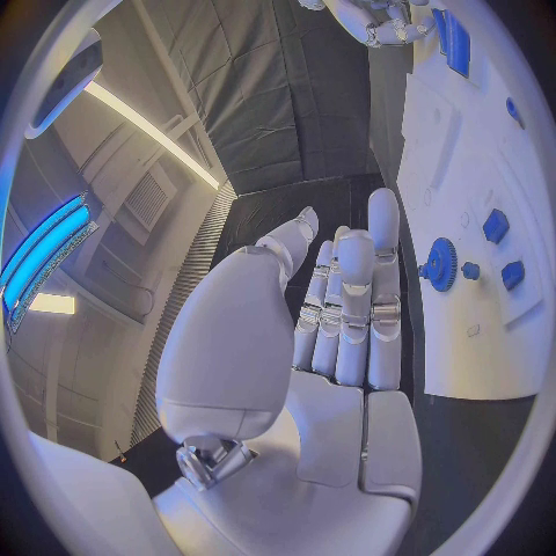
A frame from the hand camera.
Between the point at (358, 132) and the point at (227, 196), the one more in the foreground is the point at (358, 132).
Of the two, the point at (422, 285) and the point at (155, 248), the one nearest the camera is the point at (422, 285).
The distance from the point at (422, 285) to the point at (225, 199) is 5.2 feet.
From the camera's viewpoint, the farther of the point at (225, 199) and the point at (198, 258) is the point at (225, 199).
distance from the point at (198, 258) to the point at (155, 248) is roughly 2.4 feet
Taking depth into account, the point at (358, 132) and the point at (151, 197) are 6.7 feet apart.
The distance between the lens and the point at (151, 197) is 4.4 feet.
